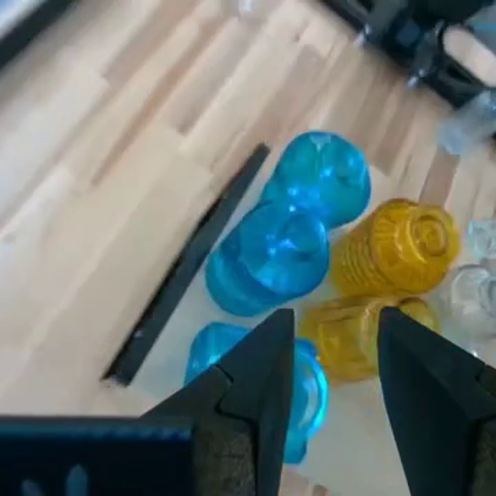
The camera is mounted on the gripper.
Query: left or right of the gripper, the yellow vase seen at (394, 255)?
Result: right
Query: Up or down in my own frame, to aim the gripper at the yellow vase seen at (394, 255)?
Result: down
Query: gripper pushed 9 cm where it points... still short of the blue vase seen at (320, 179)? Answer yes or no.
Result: yes
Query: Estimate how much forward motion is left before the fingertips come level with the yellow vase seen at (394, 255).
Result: 0.196 m
